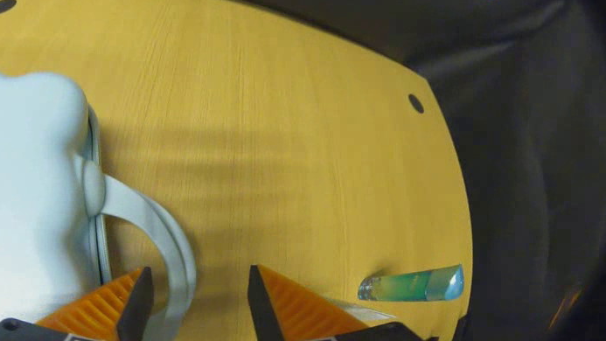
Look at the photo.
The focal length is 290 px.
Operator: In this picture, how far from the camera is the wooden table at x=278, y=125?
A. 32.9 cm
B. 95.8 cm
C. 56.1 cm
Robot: A
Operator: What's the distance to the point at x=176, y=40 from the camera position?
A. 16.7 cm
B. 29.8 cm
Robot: B
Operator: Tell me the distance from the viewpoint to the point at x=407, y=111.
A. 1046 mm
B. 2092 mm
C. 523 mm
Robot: C
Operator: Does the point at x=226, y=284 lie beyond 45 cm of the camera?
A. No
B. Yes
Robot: A
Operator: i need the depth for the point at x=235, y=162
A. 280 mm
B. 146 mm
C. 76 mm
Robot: A
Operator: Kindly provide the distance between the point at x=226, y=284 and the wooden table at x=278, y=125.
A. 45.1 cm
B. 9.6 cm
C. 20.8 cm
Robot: C
